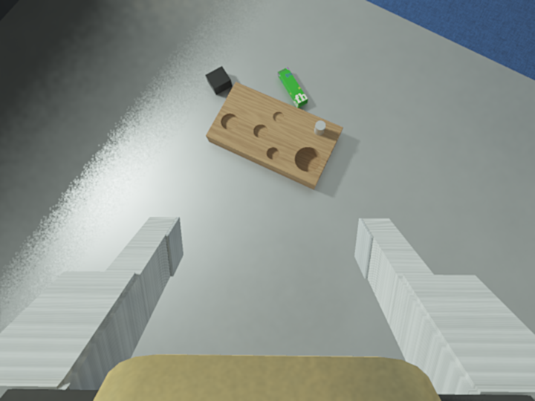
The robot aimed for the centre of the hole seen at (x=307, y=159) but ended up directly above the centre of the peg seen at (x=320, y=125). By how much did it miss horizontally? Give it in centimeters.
4
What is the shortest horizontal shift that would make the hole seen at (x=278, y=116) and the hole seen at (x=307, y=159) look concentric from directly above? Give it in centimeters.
7
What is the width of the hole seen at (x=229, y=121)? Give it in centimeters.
2
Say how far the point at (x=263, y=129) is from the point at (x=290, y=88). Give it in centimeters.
7
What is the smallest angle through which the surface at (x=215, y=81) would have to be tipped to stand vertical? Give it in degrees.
90
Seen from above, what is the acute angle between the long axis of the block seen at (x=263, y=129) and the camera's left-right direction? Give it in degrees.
26
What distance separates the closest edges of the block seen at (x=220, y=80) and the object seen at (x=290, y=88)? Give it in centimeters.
6
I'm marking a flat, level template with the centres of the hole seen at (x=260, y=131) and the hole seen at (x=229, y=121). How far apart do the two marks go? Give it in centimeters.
4
